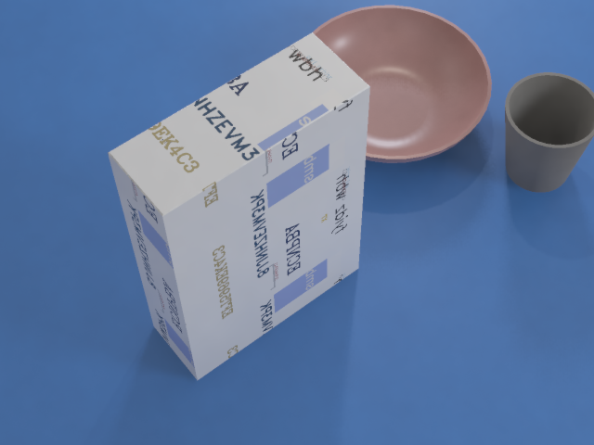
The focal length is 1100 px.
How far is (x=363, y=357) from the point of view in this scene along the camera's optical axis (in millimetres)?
827

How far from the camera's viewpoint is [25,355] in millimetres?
832

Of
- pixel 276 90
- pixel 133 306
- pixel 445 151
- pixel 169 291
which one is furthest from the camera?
pixel 445 151

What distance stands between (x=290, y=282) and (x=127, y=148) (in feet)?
0.65

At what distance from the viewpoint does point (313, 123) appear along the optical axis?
669 millimetres

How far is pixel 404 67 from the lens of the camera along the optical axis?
0.98 meters

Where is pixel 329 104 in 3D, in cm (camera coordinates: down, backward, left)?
(-7.2, -67.4, -2.0)

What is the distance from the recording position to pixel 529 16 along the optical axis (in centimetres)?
101.4

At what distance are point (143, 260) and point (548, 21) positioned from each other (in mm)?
478

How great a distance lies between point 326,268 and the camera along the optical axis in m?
0.83

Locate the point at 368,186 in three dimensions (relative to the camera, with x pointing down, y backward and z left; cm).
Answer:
(-3.0, -91.2, -5.9)

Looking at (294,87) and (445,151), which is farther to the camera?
(445,151)

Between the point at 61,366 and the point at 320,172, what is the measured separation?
0.854 ft

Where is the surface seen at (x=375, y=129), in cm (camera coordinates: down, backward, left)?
(-8.0, -93.9, -6.7)

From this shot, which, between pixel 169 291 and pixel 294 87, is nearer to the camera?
pixel 294 87

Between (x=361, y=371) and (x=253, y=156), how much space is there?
0.777 feet

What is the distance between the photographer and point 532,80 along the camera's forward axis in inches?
34.49

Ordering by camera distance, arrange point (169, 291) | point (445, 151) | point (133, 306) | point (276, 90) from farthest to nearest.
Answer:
point (445, 151) → point (133, 306) → point (169, 291) → point (276, 90)

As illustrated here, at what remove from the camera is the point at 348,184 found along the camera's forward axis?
2.478ft

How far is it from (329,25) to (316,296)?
25.2cm

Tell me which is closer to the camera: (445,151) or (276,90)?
(276,90)

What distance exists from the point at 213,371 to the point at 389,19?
1.170ft

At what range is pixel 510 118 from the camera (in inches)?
33.55
